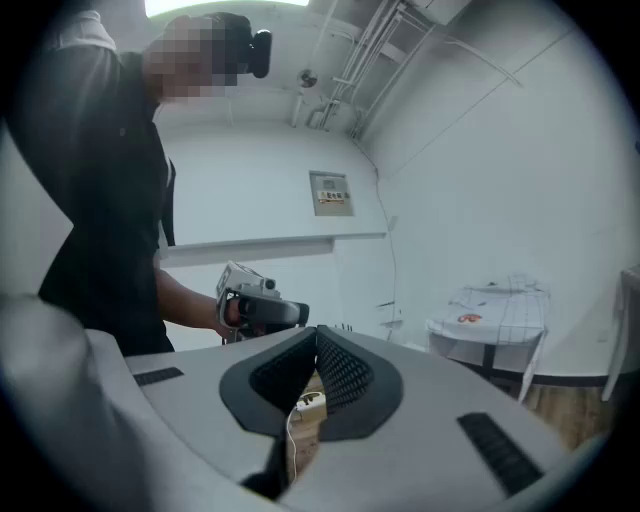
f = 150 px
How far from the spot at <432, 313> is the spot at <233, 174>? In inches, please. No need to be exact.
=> 95 inches.
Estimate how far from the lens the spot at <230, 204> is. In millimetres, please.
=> 1217 millimetres.
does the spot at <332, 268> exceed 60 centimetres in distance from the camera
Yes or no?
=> Yes.
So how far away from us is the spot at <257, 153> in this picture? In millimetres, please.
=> 1375 millimetres.
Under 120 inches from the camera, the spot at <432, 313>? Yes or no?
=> Yes.
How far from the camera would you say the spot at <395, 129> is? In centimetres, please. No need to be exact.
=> 138 centimetres.
